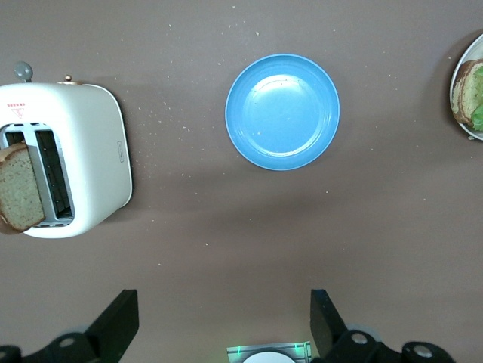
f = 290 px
How far do I need to slide sideways to line up with the blue plate seen at column 282, row 110? (Unit: centimeters) right 7.9 cm
How far away from the viewer does the toaster seen at column 68, row 121 sit? (Unit: centimeters) about 39.0 cm
I'm aiming for the toaster seen at column 68, row 121: left or right from here? left
How far must the end effector move forward until its tips are level with the blue plate seen at column 282, row 110? (Unit: centimeters) about 37.4 cm
